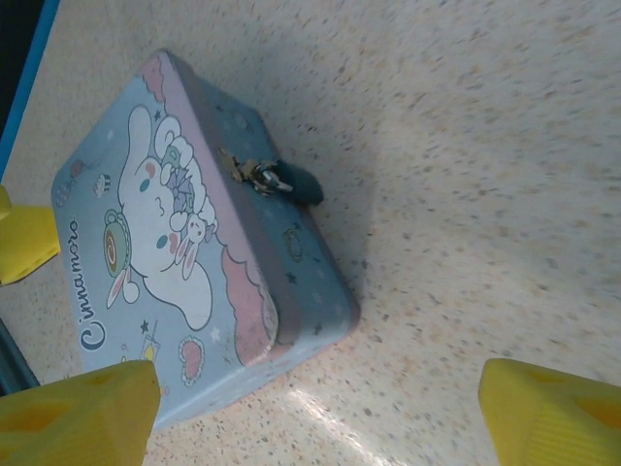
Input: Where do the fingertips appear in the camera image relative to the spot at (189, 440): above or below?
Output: above
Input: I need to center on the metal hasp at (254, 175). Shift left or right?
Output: left
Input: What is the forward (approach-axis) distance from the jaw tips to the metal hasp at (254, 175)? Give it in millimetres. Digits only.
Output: 114
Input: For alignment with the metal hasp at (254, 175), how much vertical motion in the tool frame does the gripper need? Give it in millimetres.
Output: 16 up
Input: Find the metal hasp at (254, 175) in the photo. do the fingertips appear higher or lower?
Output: lower
